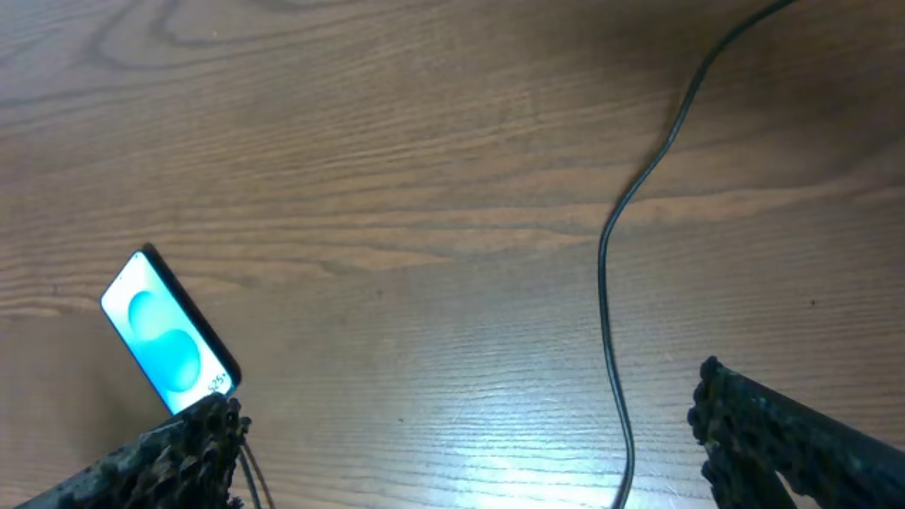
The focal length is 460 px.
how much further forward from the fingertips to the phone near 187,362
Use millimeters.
238
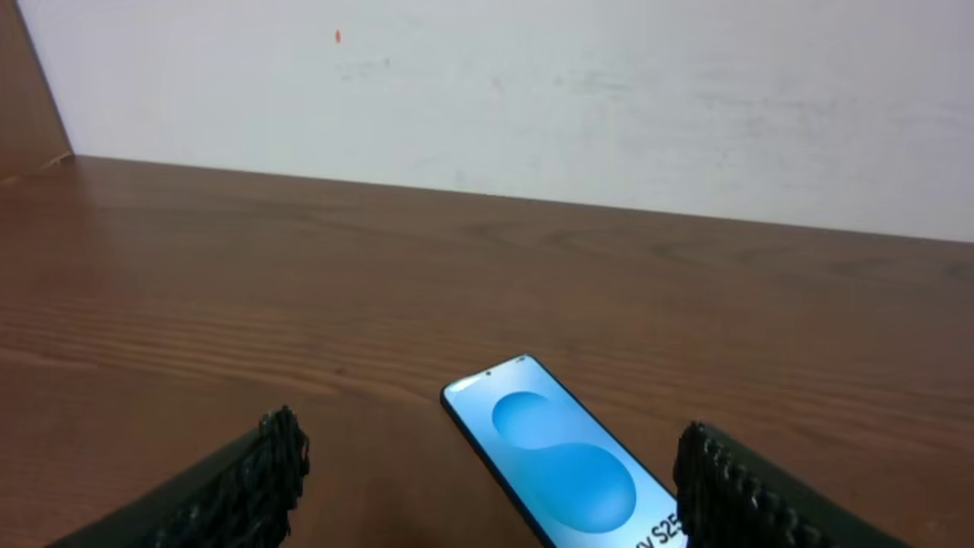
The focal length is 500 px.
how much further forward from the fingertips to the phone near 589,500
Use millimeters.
111
